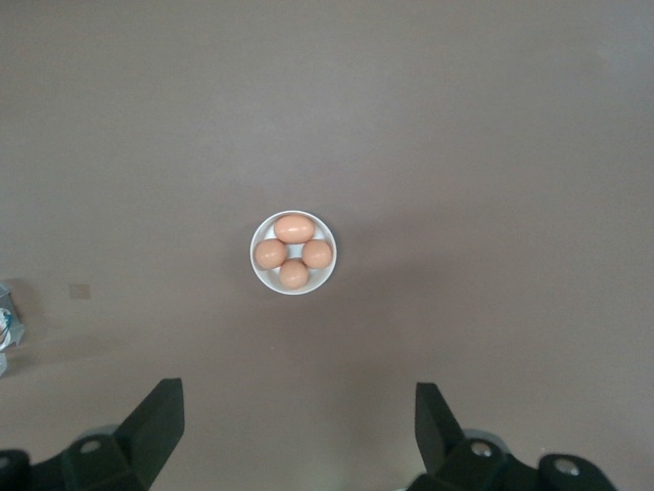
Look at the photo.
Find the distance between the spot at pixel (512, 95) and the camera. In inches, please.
22.2in
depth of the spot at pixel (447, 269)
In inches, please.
23.8in
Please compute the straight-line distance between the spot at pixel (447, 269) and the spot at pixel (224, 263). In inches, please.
13.3in
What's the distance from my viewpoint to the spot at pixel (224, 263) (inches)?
23.4in
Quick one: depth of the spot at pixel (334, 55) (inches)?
21.6in
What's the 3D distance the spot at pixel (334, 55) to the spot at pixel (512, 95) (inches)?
10.3in
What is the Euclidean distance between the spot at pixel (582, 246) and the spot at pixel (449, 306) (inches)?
8.9in
